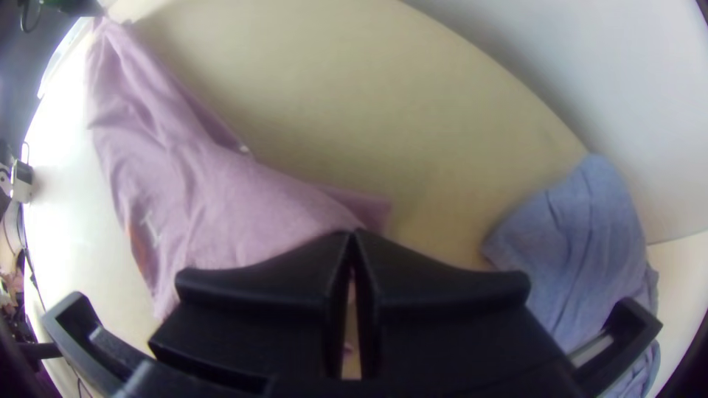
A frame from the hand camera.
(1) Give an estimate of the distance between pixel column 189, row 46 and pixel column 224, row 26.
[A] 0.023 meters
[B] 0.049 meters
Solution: B
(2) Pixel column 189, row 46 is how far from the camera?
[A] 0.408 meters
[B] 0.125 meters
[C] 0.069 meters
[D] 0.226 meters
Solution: D
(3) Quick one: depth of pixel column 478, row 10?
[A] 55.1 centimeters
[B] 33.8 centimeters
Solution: B
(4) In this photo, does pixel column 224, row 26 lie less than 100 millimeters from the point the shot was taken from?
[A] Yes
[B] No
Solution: B
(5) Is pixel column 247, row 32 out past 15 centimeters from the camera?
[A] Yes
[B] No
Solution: A
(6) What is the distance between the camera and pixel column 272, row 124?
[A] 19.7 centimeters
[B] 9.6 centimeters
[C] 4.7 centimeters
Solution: A
